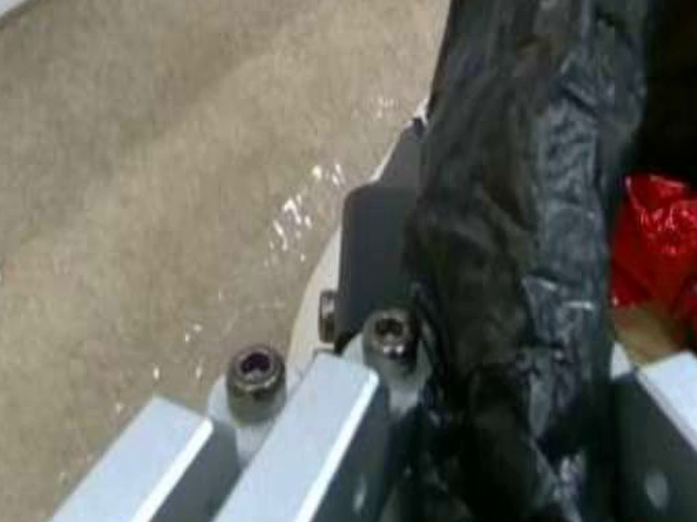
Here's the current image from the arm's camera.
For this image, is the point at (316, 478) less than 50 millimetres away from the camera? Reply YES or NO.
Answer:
NO
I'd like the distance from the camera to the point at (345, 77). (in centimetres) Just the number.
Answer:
64.7
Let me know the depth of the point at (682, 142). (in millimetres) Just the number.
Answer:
211
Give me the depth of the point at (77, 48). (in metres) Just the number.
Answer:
0.569
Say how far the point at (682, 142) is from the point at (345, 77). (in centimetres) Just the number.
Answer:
46.2
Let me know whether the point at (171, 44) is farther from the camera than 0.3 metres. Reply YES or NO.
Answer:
YES
